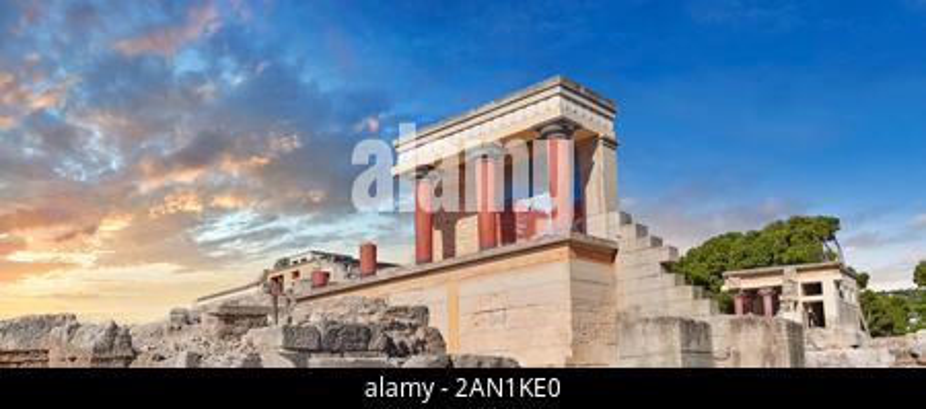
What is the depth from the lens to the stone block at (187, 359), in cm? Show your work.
Opposite edges: (174, 359), (201, 360)
Actual span across the line of sight: about 36.7 cm
Span in the image = sqrt((201 - 174)^2 + (360 - 359)^2) = 27 px
Focal length: about 910 px
Depth = focal length * actual span / span in the image = 910 * 36.7 / 27 = 1236.9 cm
